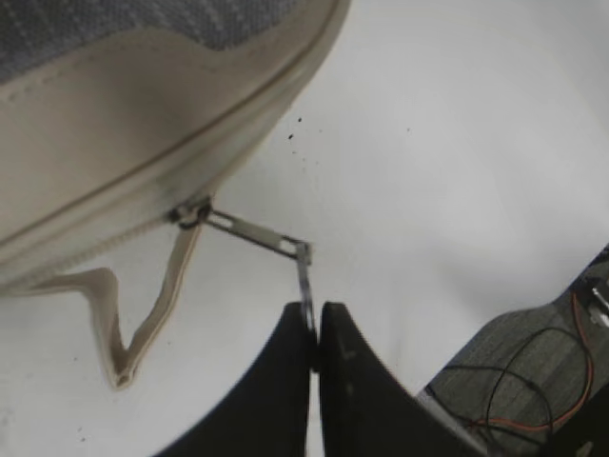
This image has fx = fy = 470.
<question>Estimate the distance between the camera and the zipper at pixel (193,211). Use centimetres. Number only.</question>
<answer>24.9</answer>
<question>Could you estimate how far pixel (183,257) is from the camera, in centimetres? Number only.</question>
<answer>24.7</answer>
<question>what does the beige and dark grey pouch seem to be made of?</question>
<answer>it looks like it's made of fabric.</answer>
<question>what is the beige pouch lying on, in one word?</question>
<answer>table</answer>
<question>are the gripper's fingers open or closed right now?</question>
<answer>closed, or nearly so</answer>
